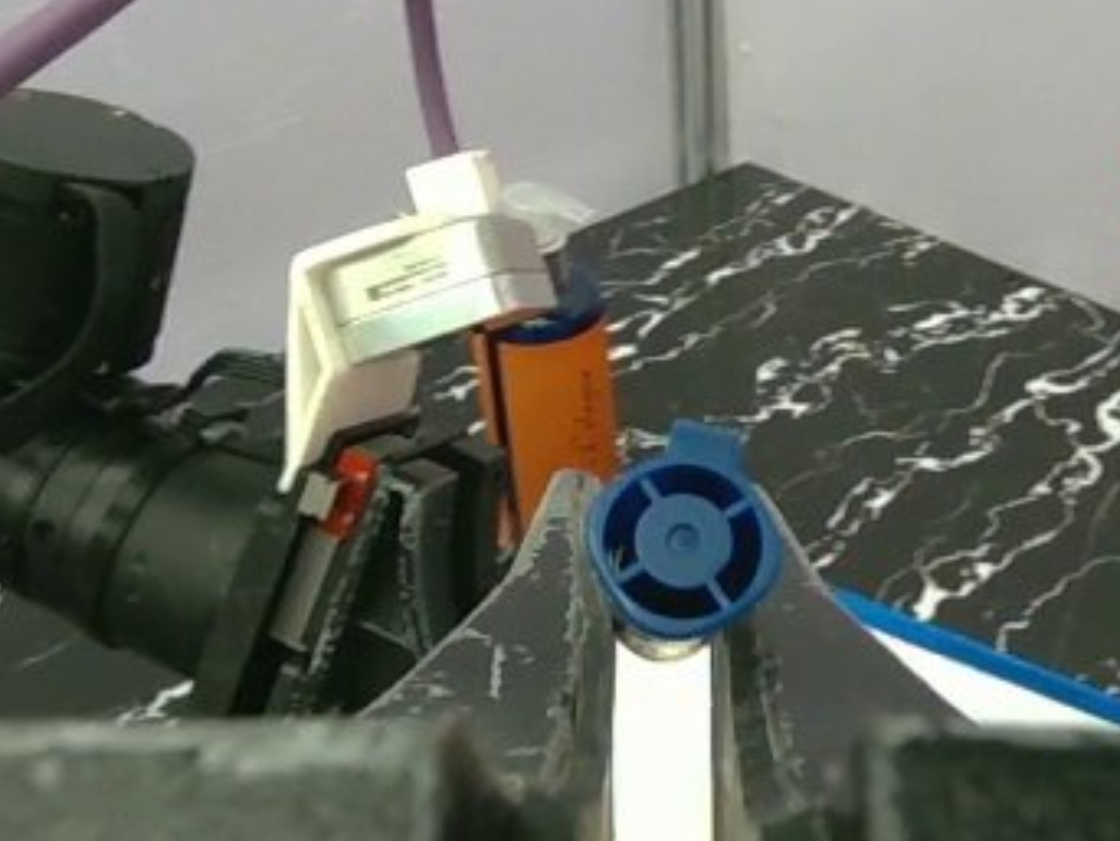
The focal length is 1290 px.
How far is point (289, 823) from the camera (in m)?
0.039
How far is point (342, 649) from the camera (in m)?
0.286
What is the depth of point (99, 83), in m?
0.665
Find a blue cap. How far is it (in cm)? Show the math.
Location: (682, 535)
Edges: (650, 461), (720, 626)
Span in pixels = √((720 - 650)² + (626 - 461)²) = 179 px
Physical span ≈ 1.3 cm
Depth = focal length · physical span / span in pixels = 1290 · 1.3 / 179 = 9.4 cm
